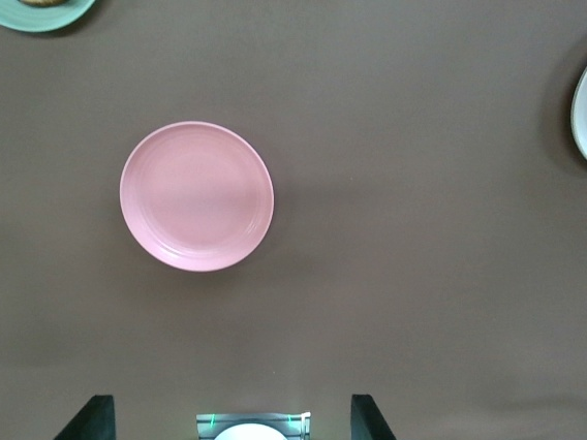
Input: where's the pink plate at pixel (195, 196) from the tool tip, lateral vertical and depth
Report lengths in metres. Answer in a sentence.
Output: Reaching the pink plate at pixel (195, 196) means the fingers travel 0.076 meters left, 0.104 meters up and 0.384 meters forward.
